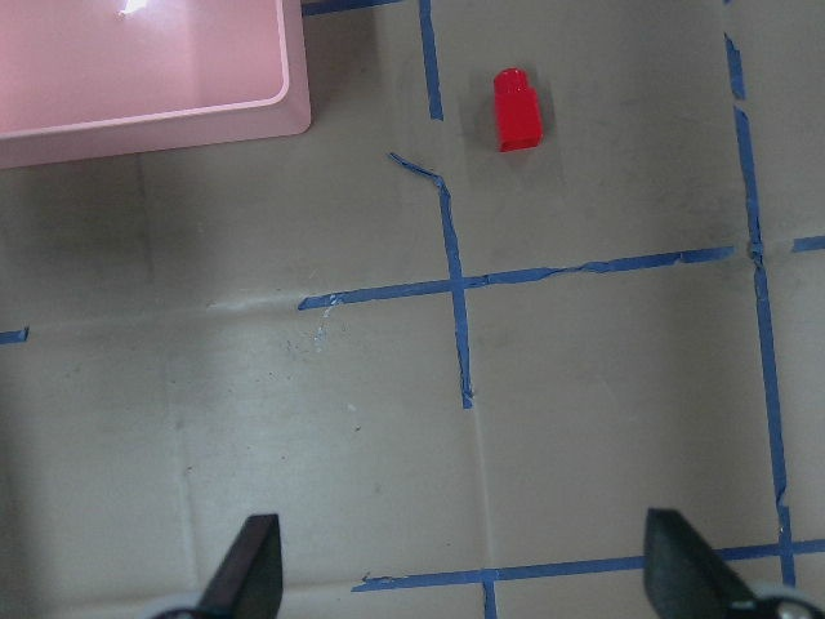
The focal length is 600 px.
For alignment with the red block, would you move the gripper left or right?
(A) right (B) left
A
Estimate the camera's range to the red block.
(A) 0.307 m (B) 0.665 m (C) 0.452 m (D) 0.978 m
C
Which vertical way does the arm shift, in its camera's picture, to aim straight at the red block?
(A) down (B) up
B
